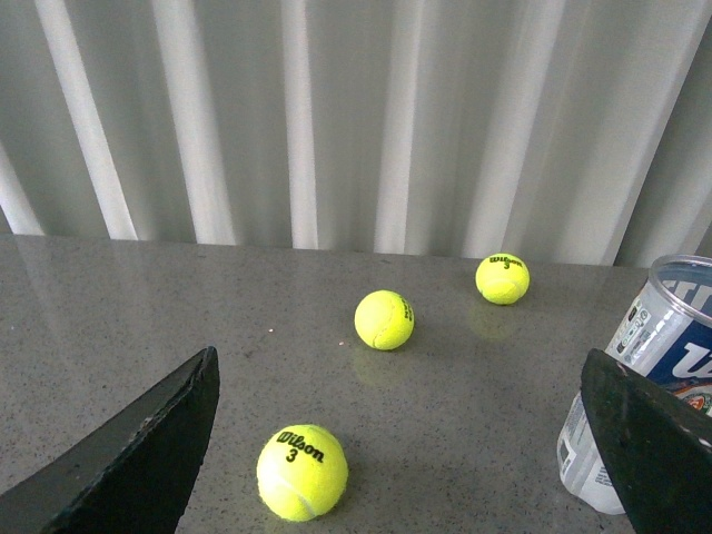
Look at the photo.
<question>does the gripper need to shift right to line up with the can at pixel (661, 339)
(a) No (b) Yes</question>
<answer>b</answer>
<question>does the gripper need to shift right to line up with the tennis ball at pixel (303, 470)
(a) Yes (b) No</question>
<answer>b</answer>
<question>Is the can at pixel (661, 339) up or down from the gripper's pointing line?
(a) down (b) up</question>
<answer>a</answer>
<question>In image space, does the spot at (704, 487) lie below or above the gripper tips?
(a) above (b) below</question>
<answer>b</answer>
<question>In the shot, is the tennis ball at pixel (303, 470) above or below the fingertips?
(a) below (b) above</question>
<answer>a</answer>
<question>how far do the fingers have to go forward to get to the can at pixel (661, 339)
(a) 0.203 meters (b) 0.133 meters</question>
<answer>b</answer>
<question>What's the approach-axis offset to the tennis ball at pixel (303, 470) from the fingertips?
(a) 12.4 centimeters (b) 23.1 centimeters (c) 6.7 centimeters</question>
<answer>a</answer>
